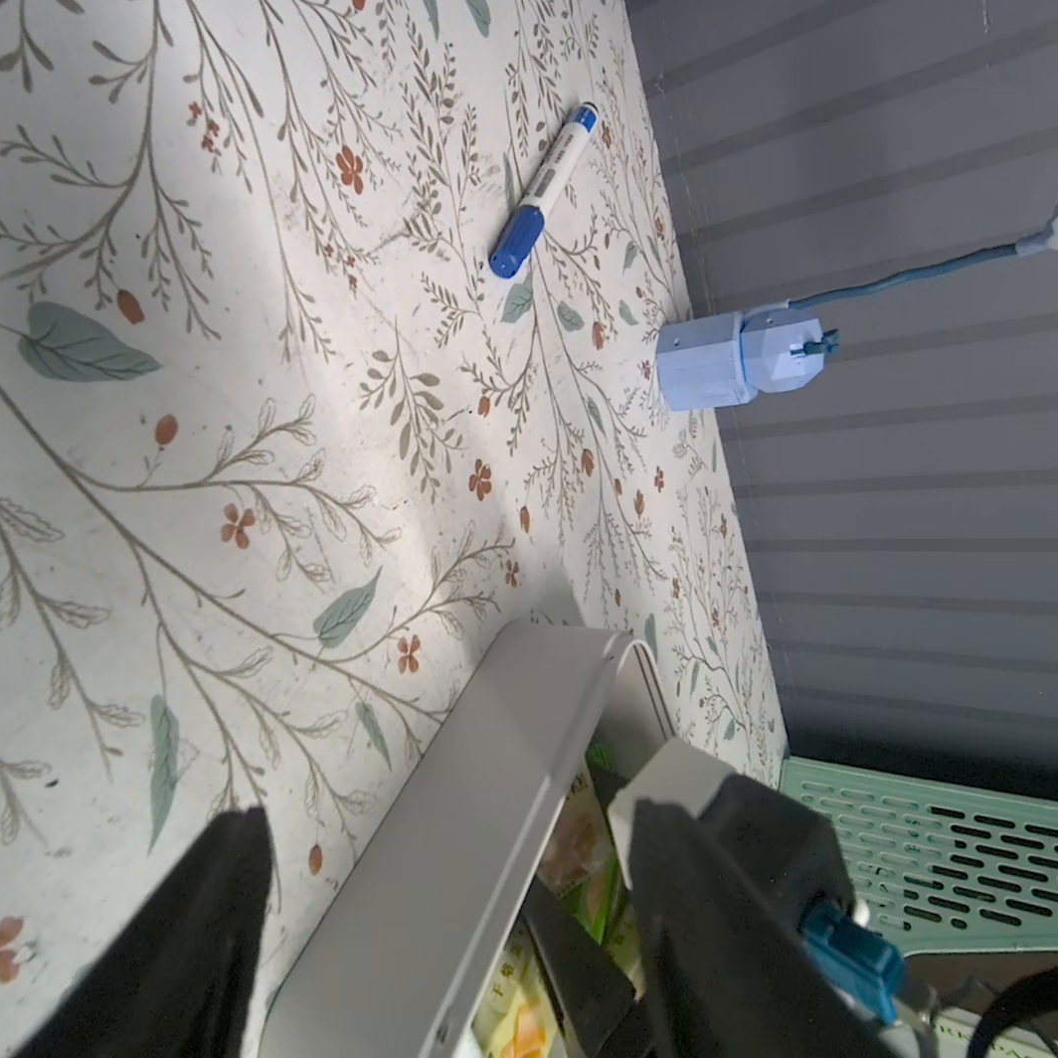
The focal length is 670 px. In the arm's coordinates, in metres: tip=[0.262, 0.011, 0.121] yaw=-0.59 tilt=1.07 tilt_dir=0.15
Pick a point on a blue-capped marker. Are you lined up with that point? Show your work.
Blue-capped marker: at (552, 177)
Where the gripper would land if it went straight down: (83, 737)
Gap right in the picture: about 0.200 m
Gap up in the picture: about 0.218 m
Picture right, in the arm's axes = (cos(yaw), sin(yaw)) = (cos(-0.59), sin(-0.59)) = (0.831, -0.556)
Picture up, in the arm's axes = (-sin(yaw), cos(yaw)) = (0.556, 0.831)
Move = gap right * picture right + gap up * picture up = 0.200 * (0.831, -0.556) + 0.218 * (0.556, 0.831) = (0.287, 0.070) m
New position = tip + move = (0.262, 0.011) + (0.287, 0.070) = (0.549, 0.081) m
Distance to move = sqrt(0.287^2 + 0.070^2) = 0.295 m
Lined up (within 0.02 m)? 0.295 >= 0.02, so no
